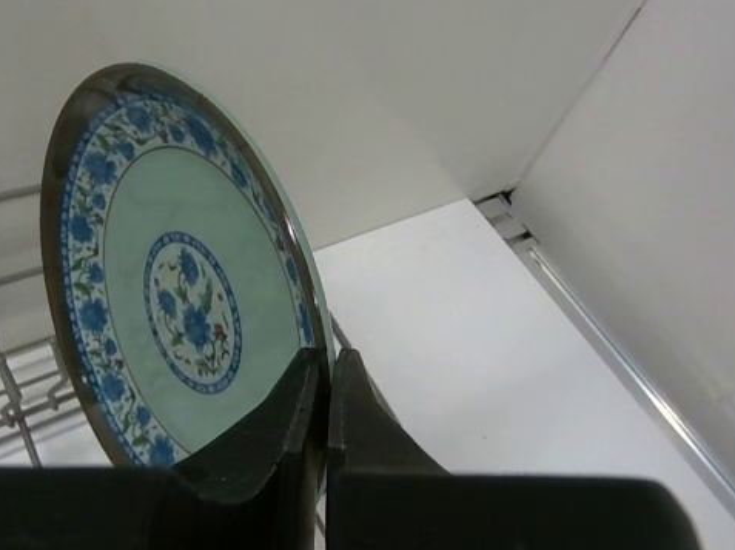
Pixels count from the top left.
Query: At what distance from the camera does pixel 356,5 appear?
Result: 0.334 meters
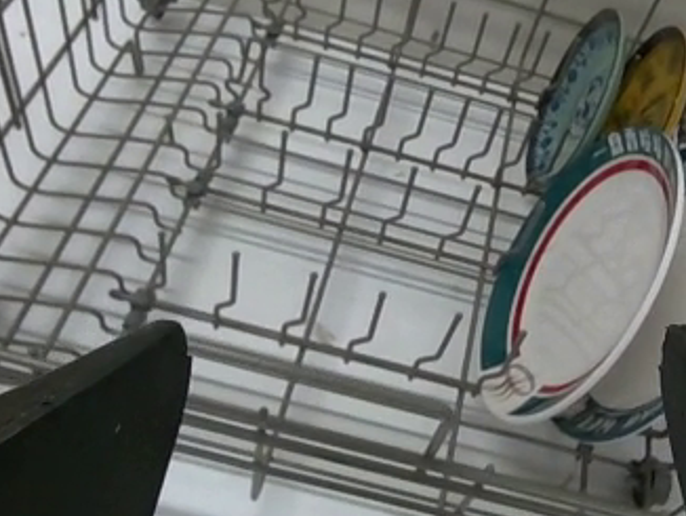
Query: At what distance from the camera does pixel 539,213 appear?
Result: 0.562 meters
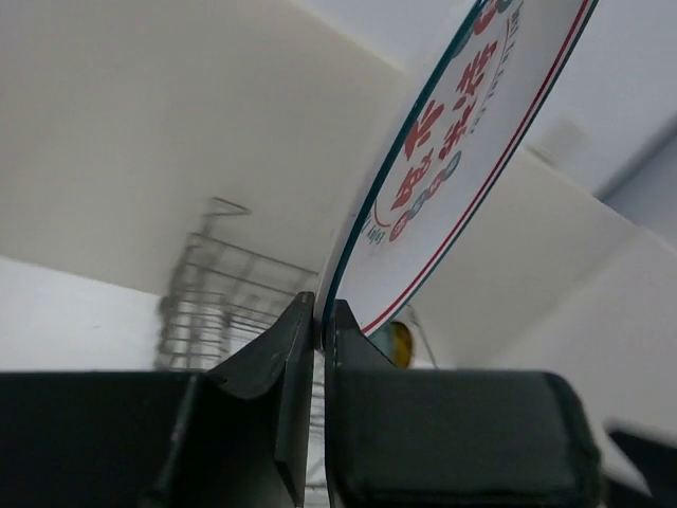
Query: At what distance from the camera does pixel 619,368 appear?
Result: 0.853 meters
